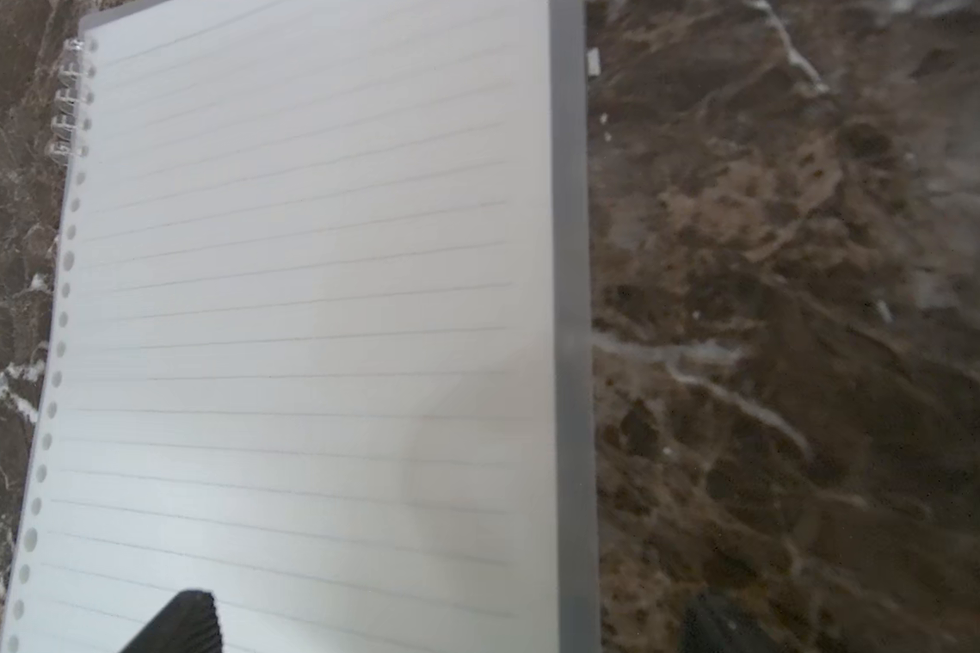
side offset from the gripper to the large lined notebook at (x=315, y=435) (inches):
left: 1.3
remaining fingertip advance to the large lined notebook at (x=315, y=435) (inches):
2.1
